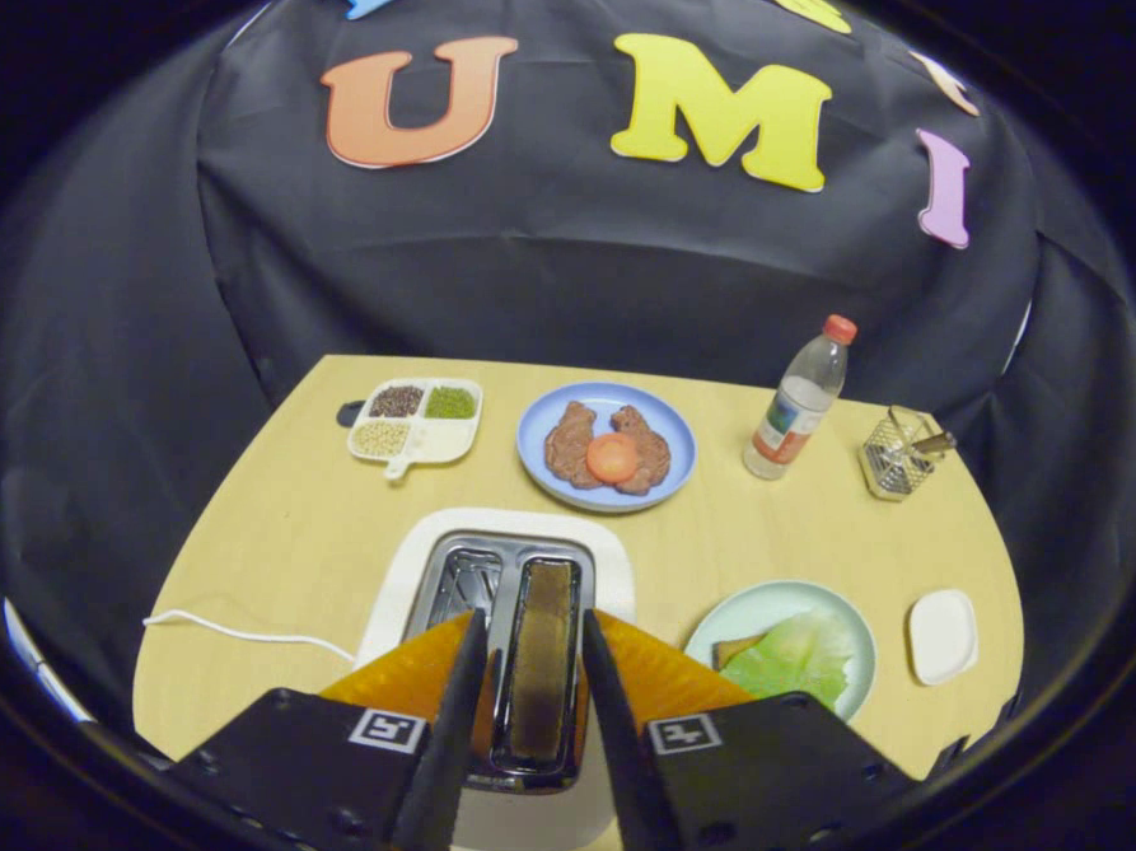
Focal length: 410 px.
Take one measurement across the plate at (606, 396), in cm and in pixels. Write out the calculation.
True size ≈ 20.6 cm
Edge pixels: (518, 438), (695, 457)
Apparent size = sqrt((695 - 518)^2 + (457 - 438)^2) = 178 px
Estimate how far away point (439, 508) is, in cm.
40.7
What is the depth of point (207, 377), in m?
0.541
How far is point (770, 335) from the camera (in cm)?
65.7
